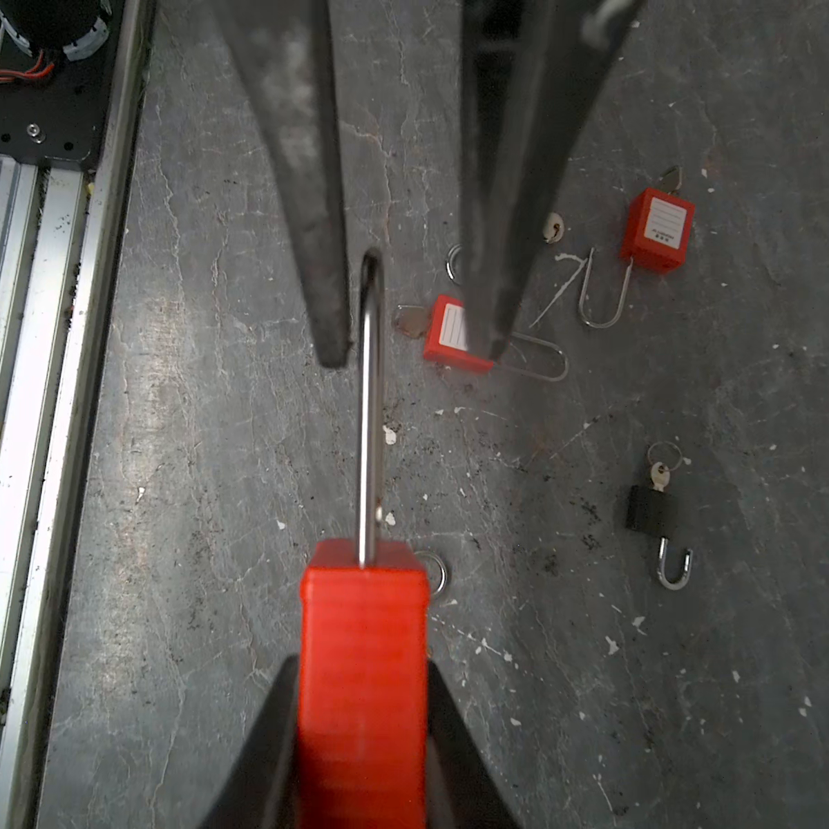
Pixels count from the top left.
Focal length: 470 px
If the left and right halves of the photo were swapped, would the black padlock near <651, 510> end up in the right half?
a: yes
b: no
b
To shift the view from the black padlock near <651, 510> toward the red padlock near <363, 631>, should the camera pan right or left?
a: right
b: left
b
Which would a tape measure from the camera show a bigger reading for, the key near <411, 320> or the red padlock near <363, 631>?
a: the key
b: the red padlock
a
